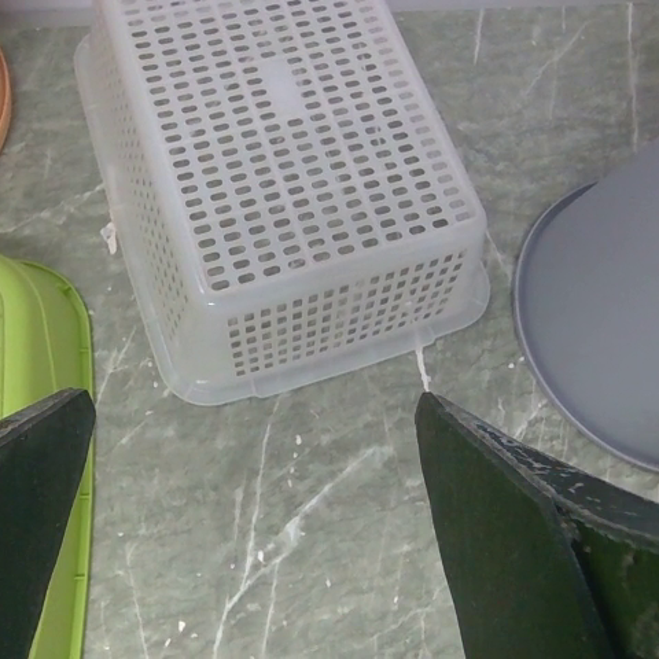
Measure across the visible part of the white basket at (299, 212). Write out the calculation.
True size ≈ 25.3 cm
Edges: (112, 219), (439, 119)
Size in pixels = √((439 − 112)² + (219 − 119)²) = 342 px
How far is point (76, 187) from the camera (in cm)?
47.5
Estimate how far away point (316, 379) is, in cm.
43.8
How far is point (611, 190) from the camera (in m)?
0.391
